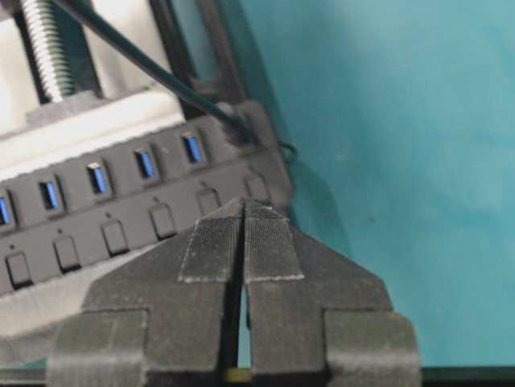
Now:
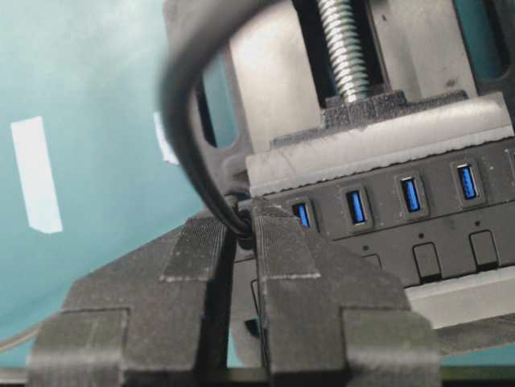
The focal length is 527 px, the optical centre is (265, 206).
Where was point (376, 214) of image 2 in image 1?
[69, 200]
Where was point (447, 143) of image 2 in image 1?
[128, 132]
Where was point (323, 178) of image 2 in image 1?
[21, 172]
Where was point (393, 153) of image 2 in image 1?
[82, 144]
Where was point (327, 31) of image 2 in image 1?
[33, 42]
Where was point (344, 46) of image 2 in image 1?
[47, 54]
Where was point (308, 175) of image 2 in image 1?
[9, 170]
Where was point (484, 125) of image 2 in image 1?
[158, 114]
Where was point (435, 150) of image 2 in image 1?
[119, 139]
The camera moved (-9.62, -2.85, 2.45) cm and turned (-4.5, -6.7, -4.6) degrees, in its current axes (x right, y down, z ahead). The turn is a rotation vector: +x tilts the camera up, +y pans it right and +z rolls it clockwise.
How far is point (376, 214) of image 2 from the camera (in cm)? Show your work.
Match in image 1: (69, 200)
Lens distortion: small
Without the rotation = (69, 200) rotated by (4.5, 6.7, 4.6) degrees = (138, 147)
Shift in x = 138 − 376 = -238 px
Pixels from centre = 138 − 265 = -127 px
Depth = (focal length × move right − pixels from centre × move ahead) / shift = (527 × (-9.62) − (-127) × 2.45) / (-238) = (-5069.74 − (-311.15)) / (-238) = -4758.59 / (-238) = 20.0 cm
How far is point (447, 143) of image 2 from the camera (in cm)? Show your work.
Match in image 1: (128, 132)
Lens distortion: small
Without the rotation = (128, 132) rotated by (4.5, 6.7, 4.6) degrees = (198, 83)
Shift in x = 198 − 447 = -249 px
Pixels from centre = 198 − 265 = -67 px
Depth = (focal length × move right − pixels from centre × move ahead) / shift = (527 × (-9.62) − (-67) × 2.45) / (-249) = (-5069.74 − (-164.15)) / (-249) = -4905.59 / (-249) = 19.7 cm
